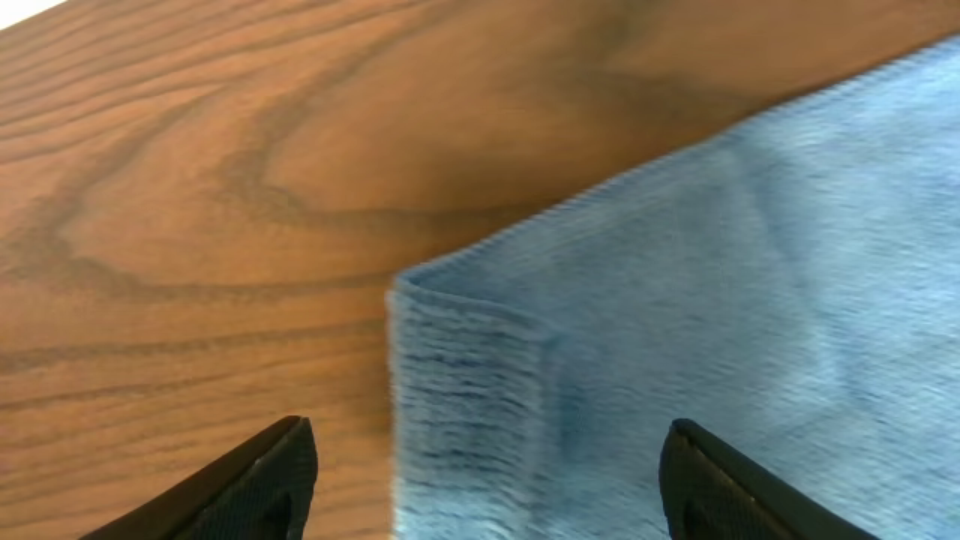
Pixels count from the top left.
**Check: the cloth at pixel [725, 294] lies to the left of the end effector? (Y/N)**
N

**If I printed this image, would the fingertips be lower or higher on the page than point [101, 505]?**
The fingertips are higher in the image.

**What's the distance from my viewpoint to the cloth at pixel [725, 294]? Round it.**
Depth: 0.12 m.

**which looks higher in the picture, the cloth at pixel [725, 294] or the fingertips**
The cloth at pixel [725, 294] is higher in the picture.

